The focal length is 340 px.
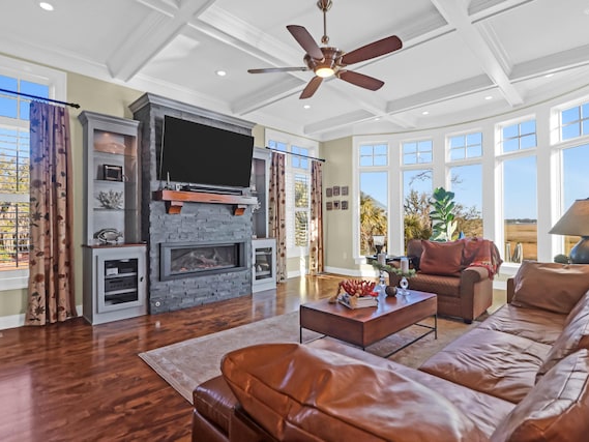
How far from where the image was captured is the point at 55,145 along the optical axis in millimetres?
3917

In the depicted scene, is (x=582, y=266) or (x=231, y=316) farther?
(x=231, y=316)

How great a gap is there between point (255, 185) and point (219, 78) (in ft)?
6.38

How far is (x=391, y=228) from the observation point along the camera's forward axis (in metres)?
6.97

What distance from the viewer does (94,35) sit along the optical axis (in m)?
3.69

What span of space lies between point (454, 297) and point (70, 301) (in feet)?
15.0

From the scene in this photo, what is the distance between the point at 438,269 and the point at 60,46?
5.27 m

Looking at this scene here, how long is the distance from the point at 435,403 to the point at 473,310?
11.9ft

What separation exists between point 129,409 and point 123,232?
290 cm

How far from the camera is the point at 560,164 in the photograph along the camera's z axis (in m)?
5.06

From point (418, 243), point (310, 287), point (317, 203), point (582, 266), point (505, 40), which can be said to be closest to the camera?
point (582, 266)

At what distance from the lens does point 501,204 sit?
5.81 m

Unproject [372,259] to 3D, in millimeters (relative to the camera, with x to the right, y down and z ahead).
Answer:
(1334, 657, 5810)

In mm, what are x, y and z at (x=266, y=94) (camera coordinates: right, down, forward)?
(-417, -1892, 5089)

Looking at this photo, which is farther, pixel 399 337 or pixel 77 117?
pixel 77 117

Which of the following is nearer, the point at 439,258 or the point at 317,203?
the point at 439,258

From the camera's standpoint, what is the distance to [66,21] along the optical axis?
3419mm

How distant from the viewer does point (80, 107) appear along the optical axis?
4185mm

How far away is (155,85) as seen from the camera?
481 cm

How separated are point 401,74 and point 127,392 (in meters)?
4.65

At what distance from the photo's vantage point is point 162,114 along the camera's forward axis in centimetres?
449

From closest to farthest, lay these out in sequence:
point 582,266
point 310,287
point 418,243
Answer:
point 582,266, point 418,243, point 310,287

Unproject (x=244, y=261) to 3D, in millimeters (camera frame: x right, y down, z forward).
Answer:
(-788, 642, 5405)
